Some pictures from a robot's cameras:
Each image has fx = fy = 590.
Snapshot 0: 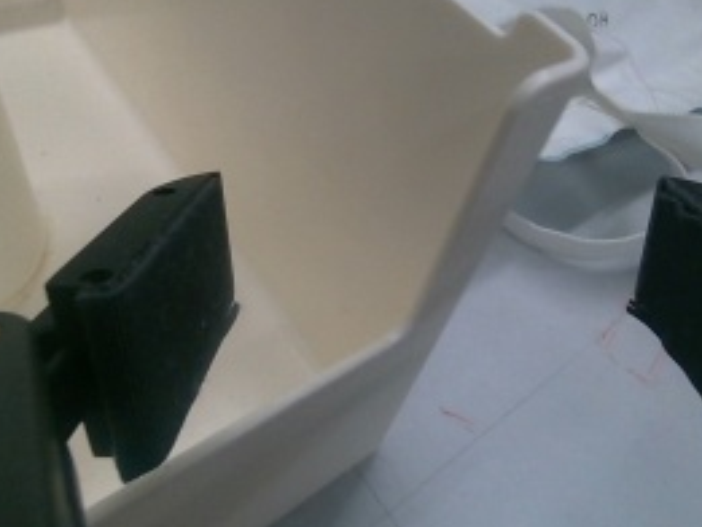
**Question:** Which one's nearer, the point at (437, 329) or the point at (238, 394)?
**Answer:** the point at (437, 329)

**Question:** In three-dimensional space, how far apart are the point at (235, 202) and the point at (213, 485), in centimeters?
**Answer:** 11.6 cm

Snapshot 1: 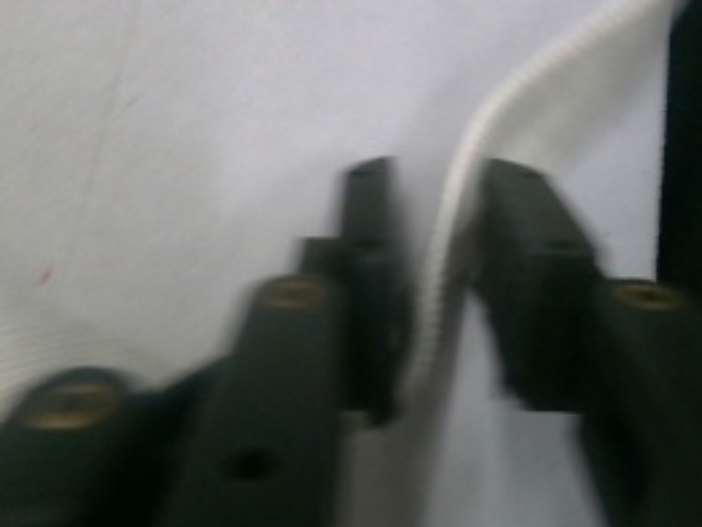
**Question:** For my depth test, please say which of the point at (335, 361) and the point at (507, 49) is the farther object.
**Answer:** the point at (507, 49)

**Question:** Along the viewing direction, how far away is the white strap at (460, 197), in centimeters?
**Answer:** 10.6 cm

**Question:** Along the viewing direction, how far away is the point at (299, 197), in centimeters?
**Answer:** 11.4 cm

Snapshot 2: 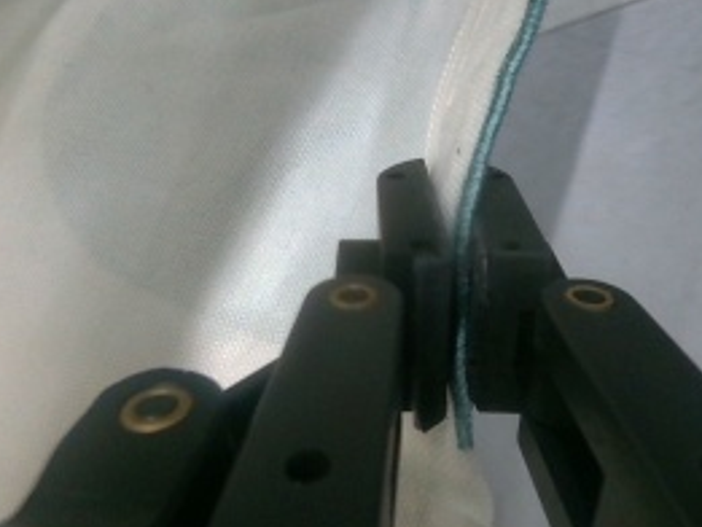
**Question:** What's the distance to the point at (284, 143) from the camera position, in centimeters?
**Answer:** 13.5 cm

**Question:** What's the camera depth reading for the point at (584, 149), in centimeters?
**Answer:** 13.0 cm

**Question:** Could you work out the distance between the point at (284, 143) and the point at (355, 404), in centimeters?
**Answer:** 8.7 cm

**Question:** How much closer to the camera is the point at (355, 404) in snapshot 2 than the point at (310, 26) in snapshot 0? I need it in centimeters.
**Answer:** 7.0 cm

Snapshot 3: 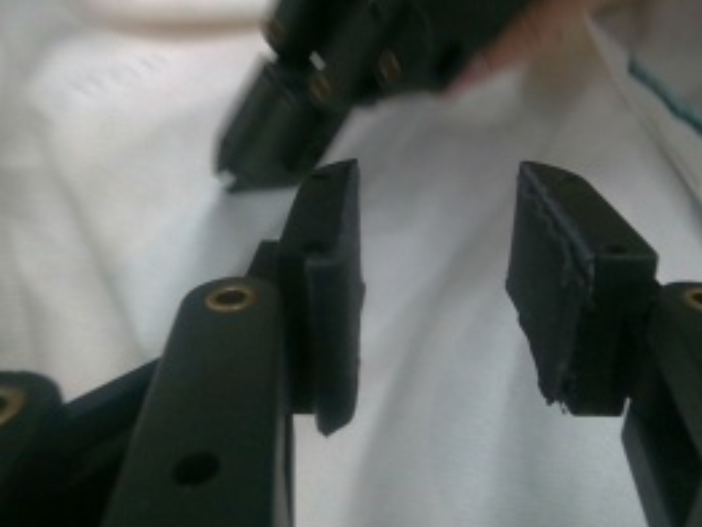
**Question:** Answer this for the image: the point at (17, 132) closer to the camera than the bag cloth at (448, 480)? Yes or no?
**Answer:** no

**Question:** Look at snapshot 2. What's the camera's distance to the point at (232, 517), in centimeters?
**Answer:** 4.9 cm

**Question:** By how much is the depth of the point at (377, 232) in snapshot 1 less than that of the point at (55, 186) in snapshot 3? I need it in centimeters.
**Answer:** 9.9 cm

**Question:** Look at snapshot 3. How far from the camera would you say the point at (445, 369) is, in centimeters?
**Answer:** 18.1 cm

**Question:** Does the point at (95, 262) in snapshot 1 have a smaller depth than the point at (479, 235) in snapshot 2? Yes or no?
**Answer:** no

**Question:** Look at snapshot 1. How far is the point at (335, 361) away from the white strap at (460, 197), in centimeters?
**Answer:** 4.9 cm

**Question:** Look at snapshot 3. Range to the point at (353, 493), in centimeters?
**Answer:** 16.3 cm

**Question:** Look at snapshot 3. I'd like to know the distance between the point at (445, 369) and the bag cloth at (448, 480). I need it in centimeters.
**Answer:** 3.3 cm

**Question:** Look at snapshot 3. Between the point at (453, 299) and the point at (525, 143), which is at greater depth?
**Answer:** the point at (525, 143)

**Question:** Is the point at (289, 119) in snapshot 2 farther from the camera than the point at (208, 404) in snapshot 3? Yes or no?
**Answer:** yes

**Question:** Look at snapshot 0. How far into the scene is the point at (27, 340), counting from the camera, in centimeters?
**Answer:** 7.4 cm

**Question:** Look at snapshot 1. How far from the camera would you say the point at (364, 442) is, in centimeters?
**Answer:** 10.0 cm

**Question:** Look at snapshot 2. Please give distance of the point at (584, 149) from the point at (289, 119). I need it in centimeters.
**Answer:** 6.8 cm

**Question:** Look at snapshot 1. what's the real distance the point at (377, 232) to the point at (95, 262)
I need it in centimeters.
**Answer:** 5.6 cm

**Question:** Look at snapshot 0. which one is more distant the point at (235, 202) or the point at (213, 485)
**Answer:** the point at (235, 202)

